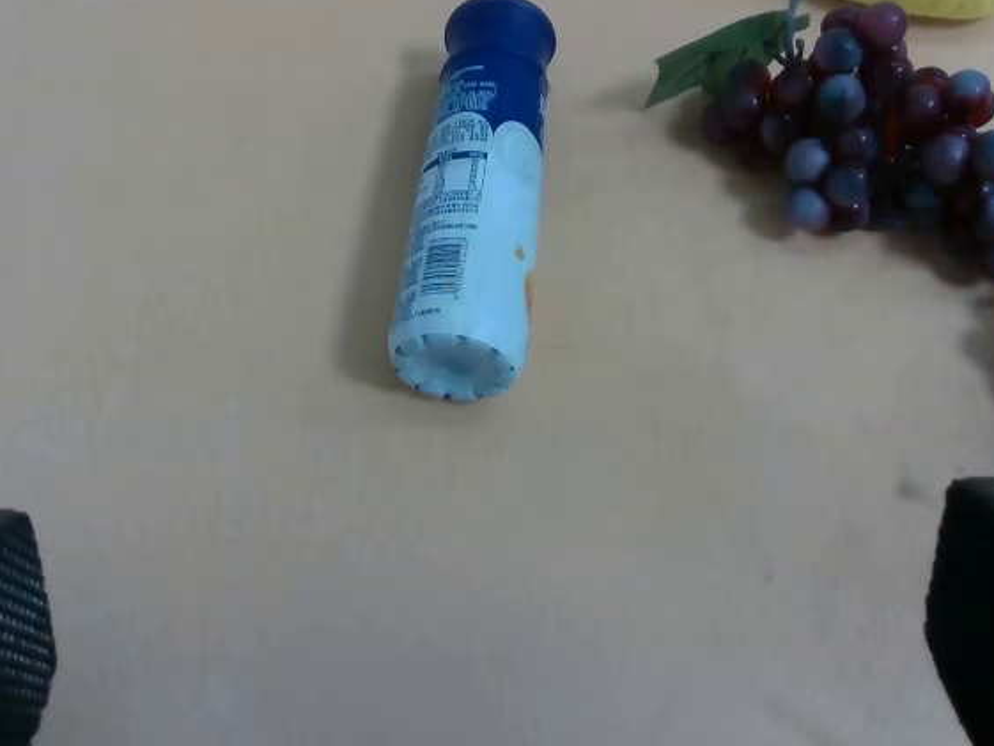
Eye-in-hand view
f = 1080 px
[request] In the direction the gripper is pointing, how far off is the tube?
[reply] Approx. 267 mm
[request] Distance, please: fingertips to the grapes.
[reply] Approx. 368 mm
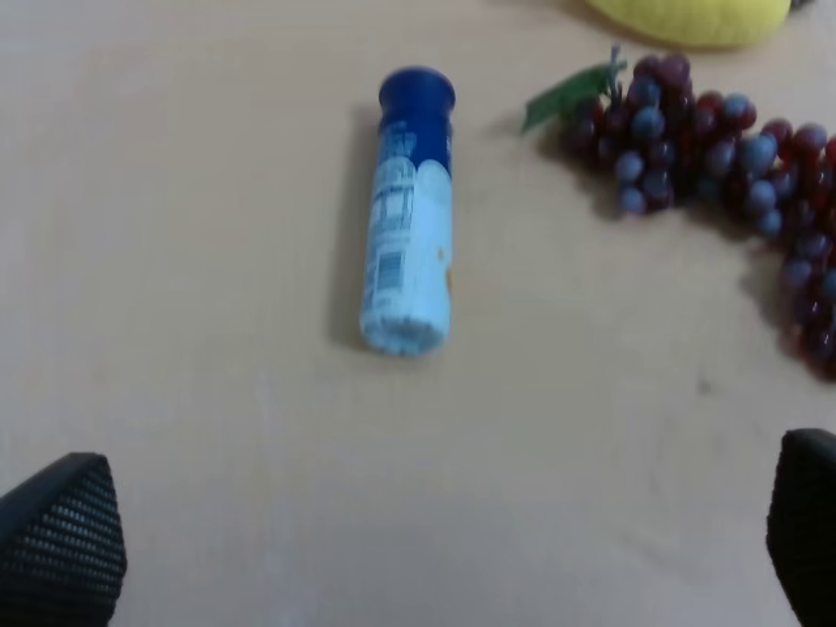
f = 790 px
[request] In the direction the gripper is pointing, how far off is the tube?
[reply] Approx. 303 mm
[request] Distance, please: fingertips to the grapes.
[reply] Approx. 394 mm
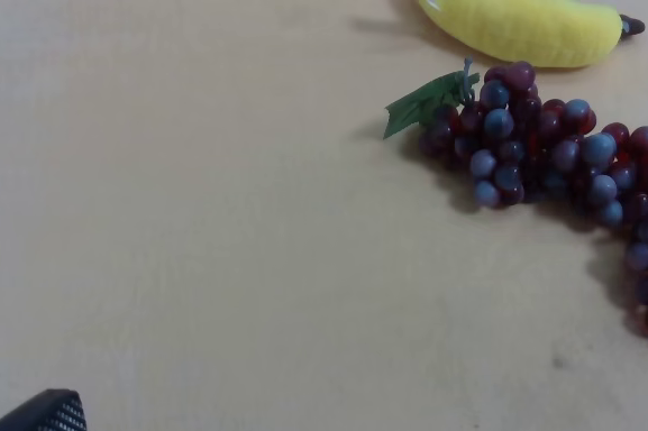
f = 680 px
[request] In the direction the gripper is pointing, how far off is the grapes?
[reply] Approx. 317 mm
